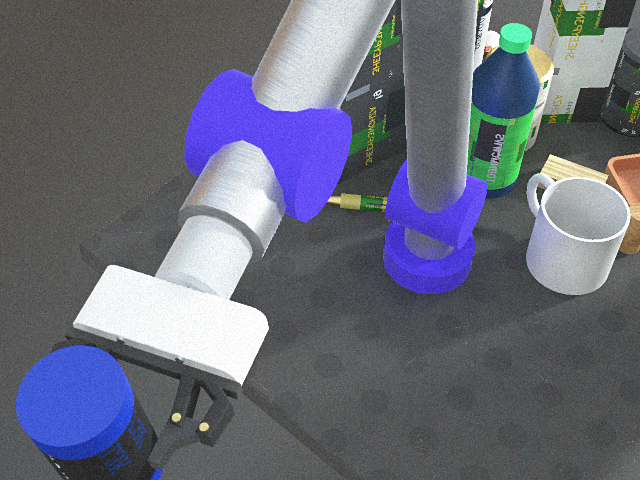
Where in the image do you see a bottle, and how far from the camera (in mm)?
(502, 111), 942 mm

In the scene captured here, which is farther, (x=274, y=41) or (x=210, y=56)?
(x=210, y=56)

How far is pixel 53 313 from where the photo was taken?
5.545 feet

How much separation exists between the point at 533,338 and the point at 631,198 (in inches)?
8.97

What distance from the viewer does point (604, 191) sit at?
0.945 metres

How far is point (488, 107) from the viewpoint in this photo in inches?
37.21

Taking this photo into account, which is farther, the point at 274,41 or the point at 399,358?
the point at 399,358

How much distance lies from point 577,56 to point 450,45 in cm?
42.4

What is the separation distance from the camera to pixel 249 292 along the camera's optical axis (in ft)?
3.120

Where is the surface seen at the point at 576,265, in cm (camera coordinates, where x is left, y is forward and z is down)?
(-24.9, 92.0, 2.5)

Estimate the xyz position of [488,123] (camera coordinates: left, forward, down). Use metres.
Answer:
(-0.171, 0.959, -0.118)

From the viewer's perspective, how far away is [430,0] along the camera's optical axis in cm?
62.9

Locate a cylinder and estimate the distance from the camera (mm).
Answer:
(632, 232), 966 mm

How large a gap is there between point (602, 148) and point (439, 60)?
47.6 centimetres

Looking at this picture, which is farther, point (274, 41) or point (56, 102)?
point (56, 102)

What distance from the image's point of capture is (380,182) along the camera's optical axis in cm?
105.2

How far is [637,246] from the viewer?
982 mm

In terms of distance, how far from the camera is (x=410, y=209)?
2.911 feet

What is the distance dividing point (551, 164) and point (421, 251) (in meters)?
0.215
